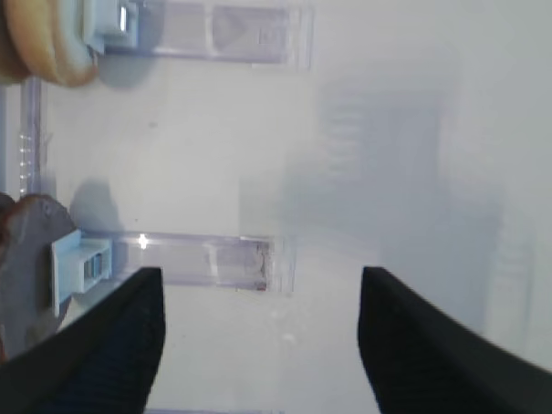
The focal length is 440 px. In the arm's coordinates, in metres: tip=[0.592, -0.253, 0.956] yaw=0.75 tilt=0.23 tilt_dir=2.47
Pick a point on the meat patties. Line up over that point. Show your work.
Meat patties: pixel (9, 274)
Going straight down, the gripper lands at: (268, 205)
Gap right in the picture ≈ -0.119 m
Gap up in the picture ≈ -0.023 m
Picture right, in the arm's axes = (cos(yaw), sin(yaw)) = (cos(0.75), sin(0.75)) = (0.732, 0.682)
Picture up, in the arm's axes = (-sin(yaw), cos(yaw)) = (-0.682, 0.732)
Move = gap right × picture right + gap up × picture up = -0.119 × (0.732, 0.682) + (-0.023) × (-0.682, 0.732) = (-0.071, -0.098) m
New position = tip + move = (0.592, -0.253) + (-0.071, -0.098) = (0.521, -0.351) m
Length of the move = √((-0.071)² + (-0.098)²) = 0.121 m
Lined up before moving (within 0.02 m)? 0.121 ≥ 0.02, so no
